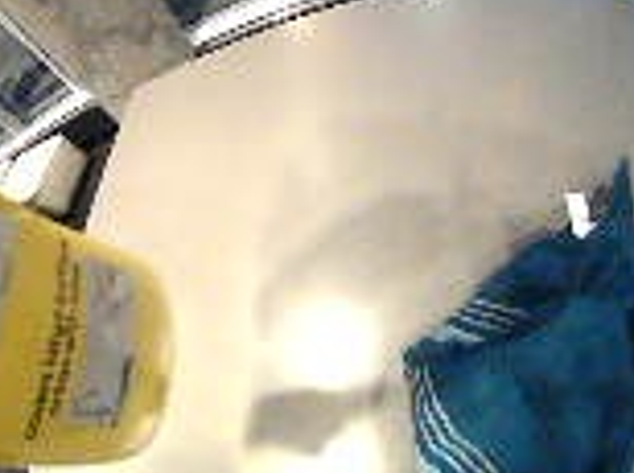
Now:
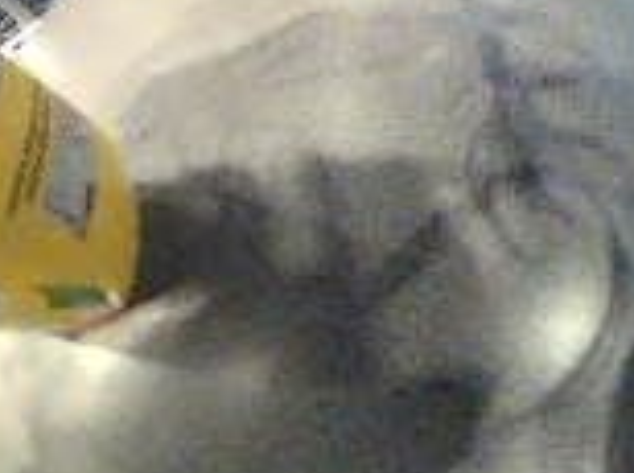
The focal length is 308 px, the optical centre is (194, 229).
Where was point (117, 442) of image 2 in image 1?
[238, 428]
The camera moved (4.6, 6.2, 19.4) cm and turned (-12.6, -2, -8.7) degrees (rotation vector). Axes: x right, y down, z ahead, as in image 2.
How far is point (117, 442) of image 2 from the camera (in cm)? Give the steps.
In image 1: (238, 428)
Lens distortion: too large to triangulate
Depth ≈ 7.3 cm
